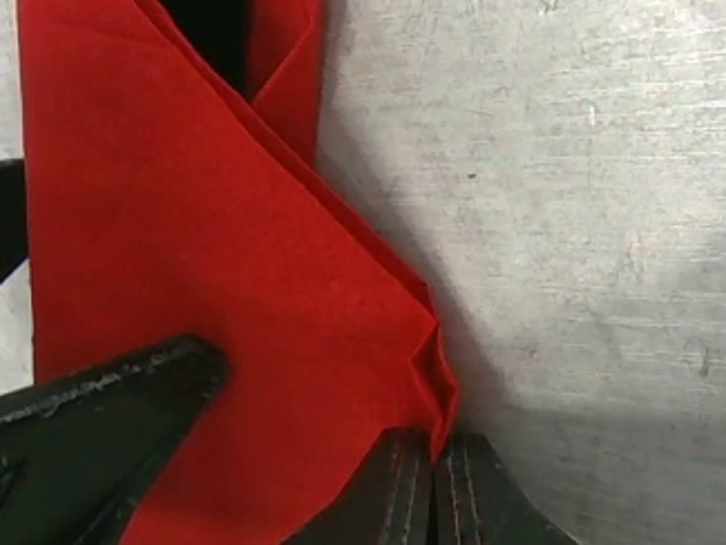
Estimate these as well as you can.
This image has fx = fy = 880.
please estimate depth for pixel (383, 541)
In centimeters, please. 9.1
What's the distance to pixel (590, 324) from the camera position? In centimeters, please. 12.5
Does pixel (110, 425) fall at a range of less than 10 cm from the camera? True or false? false
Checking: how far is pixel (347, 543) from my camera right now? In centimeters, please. 9.1
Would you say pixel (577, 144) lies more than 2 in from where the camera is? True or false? true
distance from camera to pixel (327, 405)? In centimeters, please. 15.5
